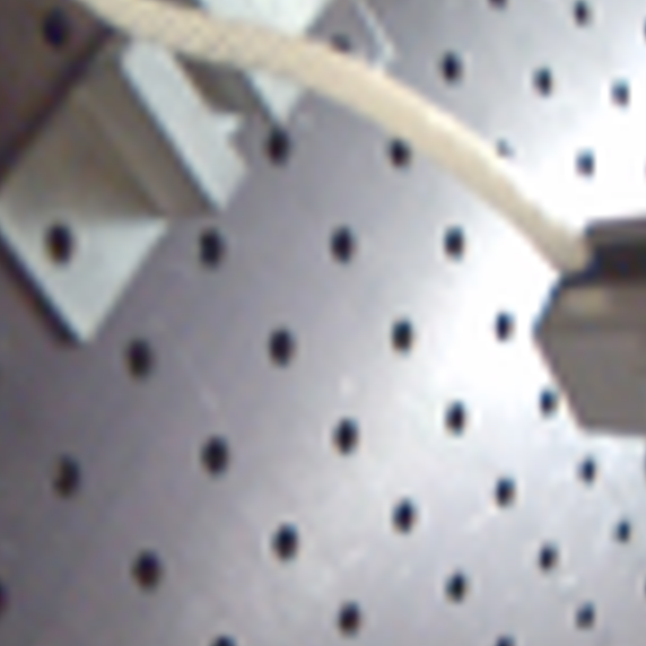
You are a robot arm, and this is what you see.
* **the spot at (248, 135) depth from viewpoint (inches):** 7.9
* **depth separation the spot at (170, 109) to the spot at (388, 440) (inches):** 2.4
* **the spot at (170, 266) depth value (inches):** 7.6
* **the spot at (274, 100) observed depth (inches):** 6.8
